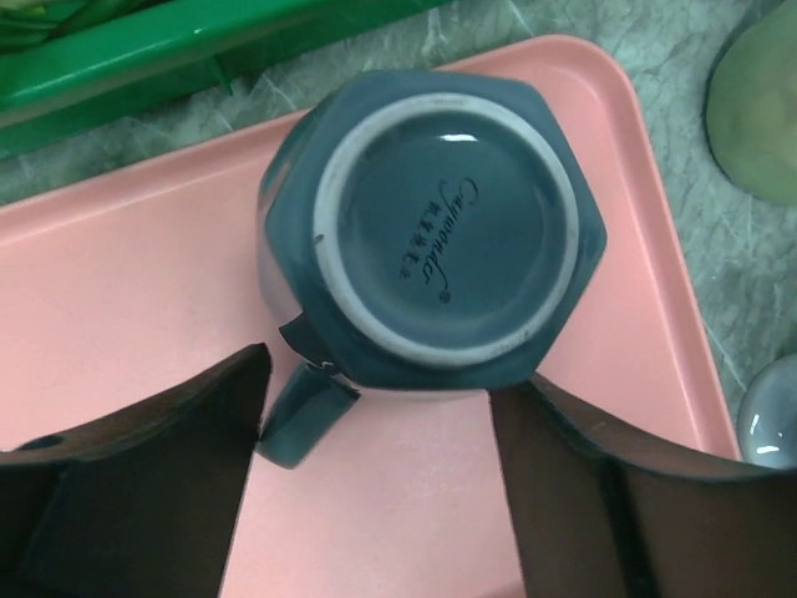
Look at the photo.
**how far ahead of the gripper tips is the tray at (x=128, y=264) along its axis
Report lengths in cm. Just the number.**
4.4

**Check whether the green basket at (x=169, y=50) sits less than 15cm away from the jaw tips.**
yes

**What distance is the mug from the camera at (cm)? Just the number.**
8.4

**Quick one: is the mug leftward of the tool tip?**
no

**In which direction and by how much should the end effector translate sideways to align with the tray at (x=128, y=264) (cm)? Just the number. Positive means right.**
-9.5

